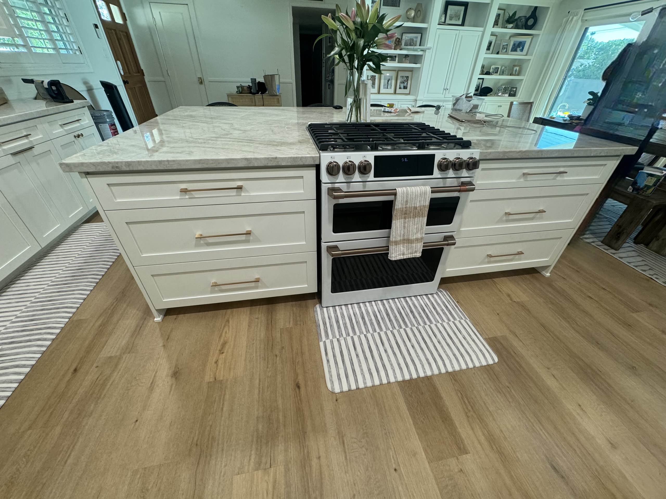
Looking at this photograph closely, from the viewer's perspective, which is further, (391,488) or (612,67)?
(612,67)

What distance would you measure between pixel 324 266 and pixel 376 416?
714 mm

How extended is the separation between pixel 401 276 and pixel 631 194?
6.82ft

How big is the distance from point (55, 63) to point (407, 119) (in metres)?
3.77

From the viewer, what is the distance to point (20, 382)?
1231 millimetres

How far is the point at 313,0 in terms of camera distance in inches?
184

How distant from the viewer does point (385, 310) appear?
1.63 meters

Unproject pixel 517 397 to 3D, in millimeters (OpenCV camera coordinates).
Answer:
(829, 667, 1208)

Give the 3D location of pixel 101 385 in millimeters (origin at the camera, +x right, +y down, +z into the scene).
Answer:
(-1052, 618, 1219)

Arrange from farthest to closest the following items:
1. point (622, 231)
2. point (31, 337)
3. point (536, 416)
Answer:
1. point (622, 231)
2. point (31, 337)
3. point (536, 416)

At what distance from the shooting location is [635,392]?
1234 mm

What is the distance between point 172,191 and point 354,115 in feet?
4.08

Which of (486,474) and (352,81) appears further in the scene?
(352,81)

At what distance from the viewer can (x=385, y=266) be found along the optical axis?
1501mm

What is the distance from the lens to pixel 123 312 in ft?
5.19

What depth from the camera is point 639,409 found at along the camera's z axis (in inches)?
46.1

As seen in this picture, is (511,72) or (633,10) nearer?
(633,10)

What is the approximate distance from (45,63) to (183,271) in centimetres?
325

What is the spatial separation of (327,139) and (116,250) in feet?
6.49

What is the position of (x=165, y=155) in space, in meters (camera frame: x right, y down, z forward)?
(-0.67, -0.38, 1.07)

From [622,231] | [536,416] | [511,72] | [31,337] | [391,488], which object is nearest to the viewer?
[391,488]

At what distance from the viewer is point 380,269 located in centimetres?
151

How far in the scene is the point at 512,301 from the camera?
1.73 metres
